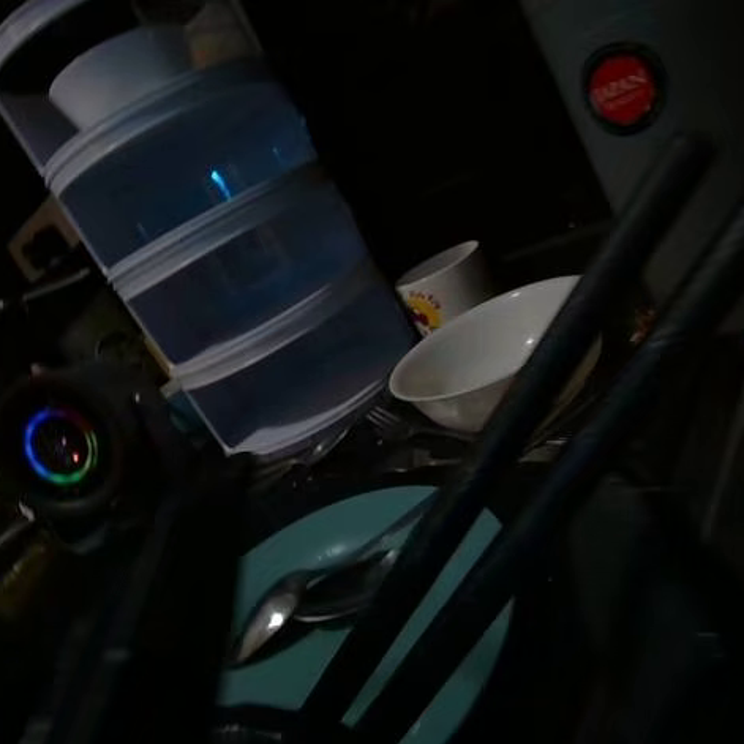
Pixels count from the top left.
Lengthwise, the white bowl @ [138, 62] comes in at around 118mm.
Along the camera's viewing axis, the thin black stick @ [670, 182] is 90mm out.
